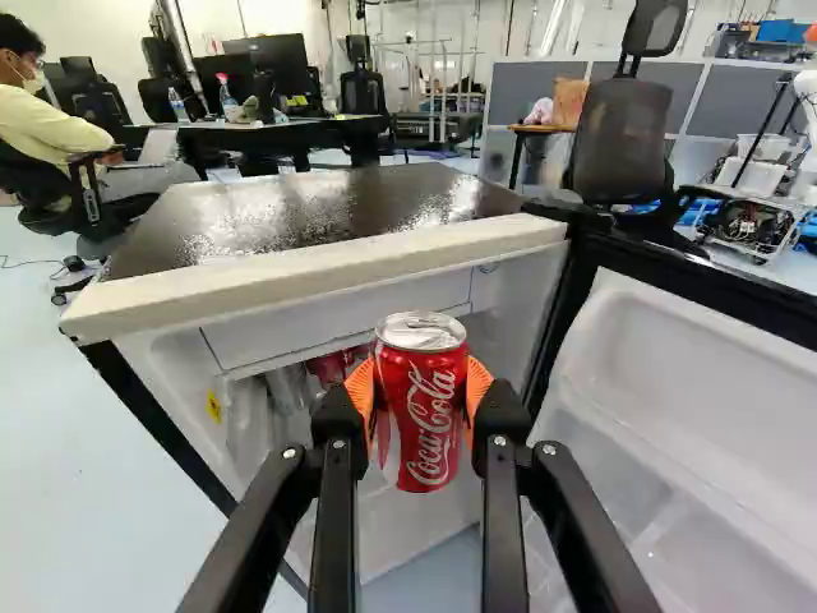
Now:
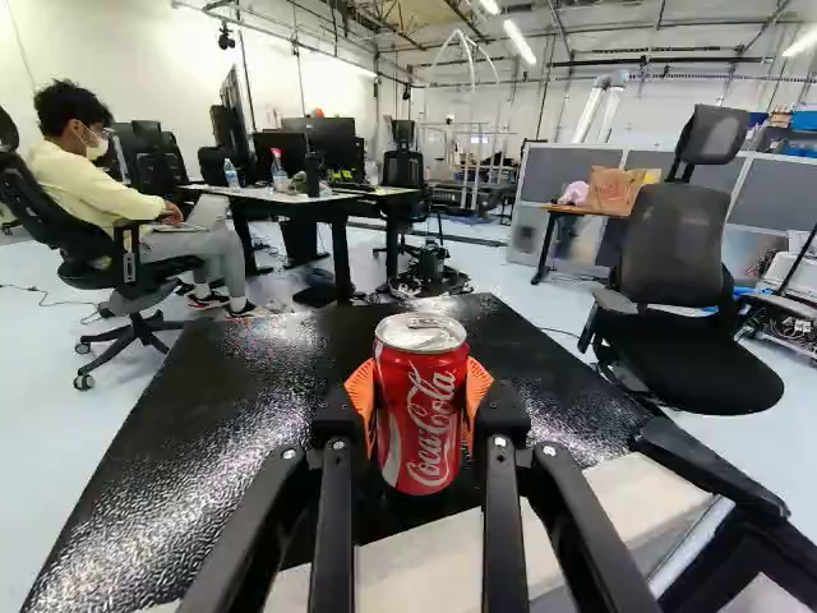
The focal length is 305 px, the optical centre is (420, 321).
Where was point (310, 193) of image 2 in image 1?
[265, 120]
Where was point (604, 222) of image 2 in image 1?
[570, 141]
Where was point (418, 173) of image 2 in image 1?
[379, 97]
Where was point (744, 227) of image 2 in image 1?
[702, 138]
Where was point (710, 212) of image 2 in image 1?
[654, 108]
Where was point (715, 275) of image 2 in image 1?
[658, 169]
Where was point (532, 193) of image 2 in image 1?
[500, 116]
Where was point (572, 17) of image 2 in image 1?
out of view
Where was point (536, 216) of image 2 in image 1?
[505, 141]
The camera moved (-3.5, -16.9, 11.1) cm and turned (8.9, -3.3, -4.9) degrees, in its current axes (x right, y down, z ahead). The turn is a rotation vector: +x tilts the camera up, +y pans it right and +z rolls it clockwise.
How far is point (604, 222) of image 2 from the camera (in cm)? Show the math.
Match in image 1: (570, 141)
Lens distortion: small
With the camera's turn undone = (570, 141) rotated by (-8.9, 3.3, 4.9) degrees = (593, 209)
Parallax in y = 209 − 222 = -13 px
Pixels from centre = 209 − 321 = -112 px
Depth = (focal length × move down − pixels from centre × move ahead) / parallax = (305 × (-16.9) − (-112) × 11.1) / (-13) = (-5154.5 − (-1243.2)) / (-13) = -3911.3 / (-13) = 300.9 cm
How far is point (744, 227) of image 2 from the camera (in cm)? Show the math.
Match in image 1: (702, 138)
Lens distortion: too large to triangulate
Estimated depth ≈ 249.4 cm
